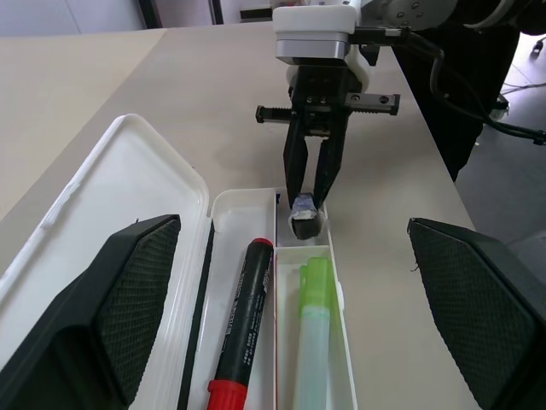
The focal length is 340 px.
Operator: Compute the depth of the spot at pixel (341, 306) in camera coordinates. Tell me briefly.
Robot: About 19.3 cm.
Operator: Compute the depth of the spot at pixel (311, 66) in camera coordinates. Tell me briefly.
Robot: About 22.7 cm.
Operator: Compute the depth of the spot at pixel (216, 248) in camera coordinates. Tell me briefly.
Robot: About 24.9 cm.
